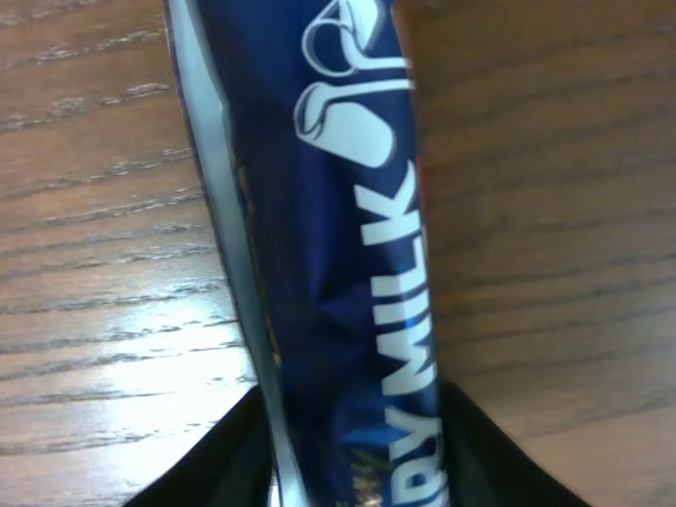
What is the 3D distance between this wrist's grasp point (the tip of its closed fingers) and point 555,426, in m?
0.047

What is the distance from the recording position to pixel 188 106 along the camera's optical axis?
0.078 meters

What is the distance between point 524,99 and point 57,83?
82 millimetres

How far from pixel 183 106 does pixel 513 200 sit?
6.2 centimetres

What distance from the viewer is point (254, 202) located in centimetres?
7.4

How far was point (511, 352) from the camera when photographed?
94 mm

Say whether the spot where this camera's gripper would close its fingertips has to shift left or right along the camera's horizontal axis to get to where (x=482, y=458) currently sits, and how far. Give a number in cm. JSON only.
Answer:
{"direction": "right", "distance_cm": 1.9}

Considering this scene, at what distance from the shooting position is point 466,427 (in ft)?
0.242

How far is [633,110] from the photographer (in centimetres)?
7.9

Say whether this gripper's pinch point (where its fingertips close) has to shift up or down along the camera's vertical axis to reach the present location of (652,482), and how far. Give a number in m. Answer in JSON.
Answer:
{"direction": "down", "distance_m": 0.019}

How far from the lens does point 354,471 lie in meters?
0.078

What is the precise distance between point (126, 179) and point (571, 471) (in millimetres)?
113

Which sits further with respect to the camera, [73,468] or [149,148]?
[73,468]

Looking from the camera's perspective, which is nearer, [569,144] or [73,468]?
[569,144]

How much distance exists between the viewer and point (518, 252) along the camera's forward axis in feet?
0.287

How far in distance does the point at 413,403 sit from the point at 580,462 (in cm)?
5.5

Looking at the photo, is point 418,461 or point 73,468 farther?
point 73,468

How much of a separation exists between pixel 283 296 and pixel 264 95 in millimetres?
31

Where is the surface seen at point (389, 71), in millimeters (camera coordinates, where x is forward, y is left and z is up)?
(65, -7, 26)

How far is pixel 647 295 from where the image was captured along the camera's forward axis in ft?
0.295

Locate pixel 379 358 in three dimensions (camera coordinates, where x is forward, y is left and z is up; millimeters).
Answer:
(74, -7, -17)

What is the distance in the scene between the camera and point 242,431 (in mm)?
75

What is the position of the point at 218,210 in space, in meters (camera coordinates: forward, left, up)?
(0.083, 0.021, 0.008)

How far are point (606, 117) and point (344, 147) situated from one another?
49mm

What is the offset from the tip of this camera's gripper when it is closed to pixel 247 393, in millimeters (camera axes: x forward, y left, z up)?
(2, 21, 5)
